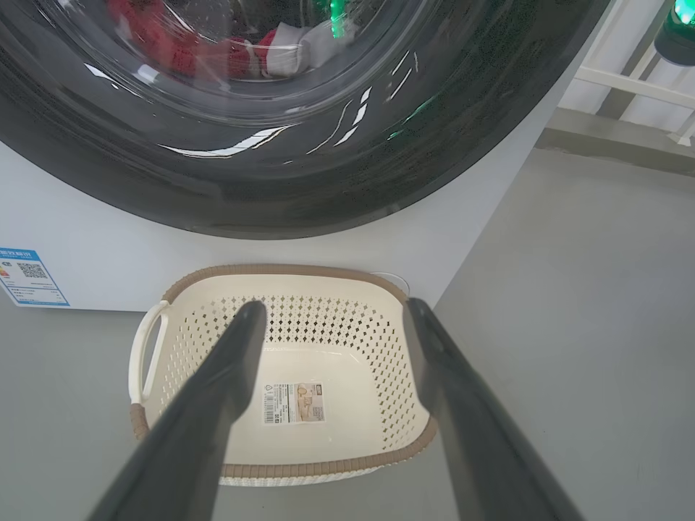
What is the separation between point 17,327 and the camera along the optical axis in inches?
18.31

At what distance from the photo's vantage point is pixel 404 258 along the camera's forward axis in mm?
466

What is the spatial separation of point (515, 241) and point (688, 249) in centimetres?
58.5

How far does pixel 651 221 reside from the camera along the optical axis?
3.501ft

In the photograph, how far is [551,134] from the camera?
127.1cm

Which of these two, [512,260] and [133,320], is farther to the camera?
[512,260]

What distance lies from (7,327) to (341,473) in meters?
0.512

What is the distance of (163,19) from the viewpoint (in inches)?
12.39

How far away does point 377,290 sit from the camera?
46.1cm

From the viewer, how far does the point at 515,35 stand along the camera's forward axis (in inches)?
9.77

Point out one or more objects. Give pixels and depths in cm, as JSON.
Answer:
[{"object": "white railing", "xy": [667, 95], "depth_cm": 135.1}, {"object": "blue label sticker", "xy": [23, 275], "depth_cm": 41.4}, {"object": "washing machine door", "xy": [232, 188], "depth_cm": 31.4}]

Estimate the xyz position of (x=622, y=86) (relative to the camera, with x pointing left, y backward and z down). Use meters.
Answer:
(-1.005, -1.312, -0.638)

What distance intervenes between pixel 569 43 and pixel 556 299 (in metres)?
0.601

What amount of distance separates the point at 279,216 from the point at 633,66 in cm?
162.7

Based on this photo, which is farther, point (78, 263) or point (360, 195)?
point (78, 263)

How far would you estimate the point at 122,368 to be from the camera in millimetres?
456

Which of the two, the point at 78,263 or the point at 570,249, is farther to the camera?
the point at 570,249

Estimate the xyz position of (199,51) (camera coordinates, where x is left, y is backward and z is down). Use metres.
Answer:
(0.138, -0.329, -0.196)
